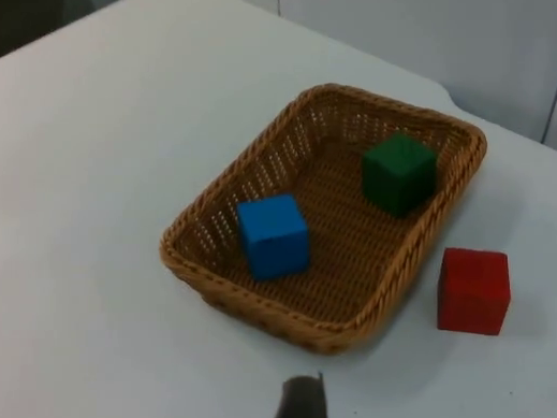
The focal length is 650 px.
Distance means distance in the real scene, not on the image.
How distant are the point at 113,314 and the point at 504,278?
0.33 meters

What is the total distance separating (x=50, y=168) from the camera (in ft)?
2.33

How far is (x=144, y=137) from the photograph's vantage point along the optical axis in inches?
29.36

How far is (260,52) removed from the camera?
865 millimetres

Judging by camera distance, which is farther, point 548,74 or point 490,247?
point 548,74

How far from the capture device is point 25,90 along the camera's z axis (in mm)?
821

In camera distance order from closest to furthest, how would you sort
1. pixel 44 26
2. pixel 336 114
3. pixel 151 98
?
pixel 336 114 → pixel 151 98 → pixel 44 26

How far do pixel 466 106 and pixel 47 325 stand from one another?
0.53 metres

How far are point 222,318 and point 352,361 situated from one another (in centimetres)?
11.7

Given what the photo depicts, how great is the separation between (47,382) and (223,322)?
148 mm

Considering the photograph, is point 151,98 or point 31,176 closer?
point 31,176

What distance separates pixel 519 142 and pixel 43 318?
20.16 inches

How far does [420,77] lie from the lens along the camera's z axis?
0.81 m

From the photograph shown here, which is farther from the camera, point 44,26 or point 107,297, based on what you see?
point 44,26

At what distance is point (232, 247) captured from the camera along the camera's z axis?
59.8cm

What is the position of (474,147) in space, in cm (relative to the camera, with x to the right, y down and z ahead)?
(18.0, -5.6, 60.7)

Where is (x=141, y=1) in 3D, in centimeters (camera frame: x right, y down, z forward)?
(-20.0, -30.0, 97.5)

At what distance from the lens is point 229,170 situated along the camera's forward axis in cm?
59.9

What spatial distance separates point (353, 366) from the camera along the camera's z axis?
518 millimetres

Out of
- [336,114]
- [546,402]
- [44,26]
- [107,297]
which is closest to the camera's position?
[546,402]

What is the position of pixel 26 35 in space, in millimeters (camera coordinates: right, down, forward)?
(-489, -335, 1300)

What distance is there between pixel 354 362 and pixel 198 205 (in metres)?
0.19

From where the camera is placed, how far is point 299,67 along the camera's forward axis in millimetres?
836
